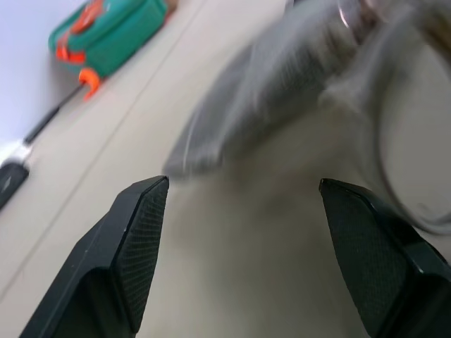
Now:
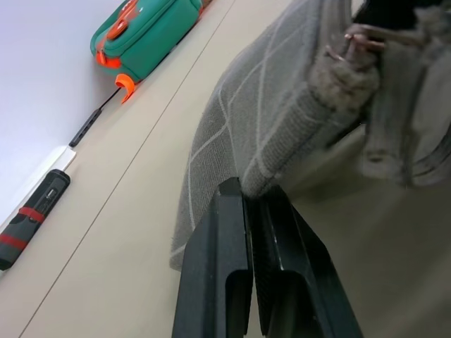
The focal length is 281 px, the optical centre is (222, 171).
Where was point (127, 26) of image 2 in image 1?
[93, 22]
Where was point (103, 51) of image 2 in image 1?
[67, 45]
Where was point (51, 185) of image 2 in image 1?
[7, 176]
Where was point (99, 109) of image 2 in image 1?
[57, 106]
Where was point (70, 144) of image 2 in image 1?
[25, 140]
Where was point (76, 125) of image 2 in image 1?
[29, 124]
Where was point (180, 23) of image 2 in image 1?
[147, 24]
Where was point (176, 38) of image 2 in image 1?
[143, 38]
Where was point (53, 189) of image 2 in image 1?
[9, 180]
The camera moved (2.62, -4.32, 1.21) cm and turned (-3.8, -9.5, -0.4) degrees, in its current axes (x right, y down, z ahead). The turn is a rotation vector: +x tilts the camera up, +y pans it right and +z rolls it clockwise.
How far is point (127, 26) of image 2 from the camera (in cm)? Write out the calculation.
In image 1: (93, 22)
Lens distortion: small
Corrected for the turn = (93, 22) rotated by (3.8, 9.5, 0.4) degrees = (143, 6)
Disparity in y = 6 - 26 = -20 px
Pixels from centre = 6 - 171 = -165 px
Depth = (focal length * move down - pixels from centre * move ahead) / disparity = (281 * (-4.32) - (-165) * 1.21) / (-20) = (-1213.92 - (-199.65)) / (-20) = -1014.27 / (-20) = 50.7 cm
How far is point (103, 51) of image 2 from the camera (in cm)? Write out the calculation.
In image 1: (67, 45)
Lens distortion: small
Corrected for the turn = (67, 45) rotated by (3.8, 9.5, 0.4) degrees = (120, 31)
Disparity in y = 31 - 51 = -20 px
Pixels from centre = 31 - 171 = -140 px
Depth = (focal length * move down - pixels from centre * move ahead) / disparity = (281 * (-4.32) - (-140) * 1.21) / (-20) = (-1213.92 - (-169.4)) / (-20) = -1044.52 / (-20) = 52.2 cm
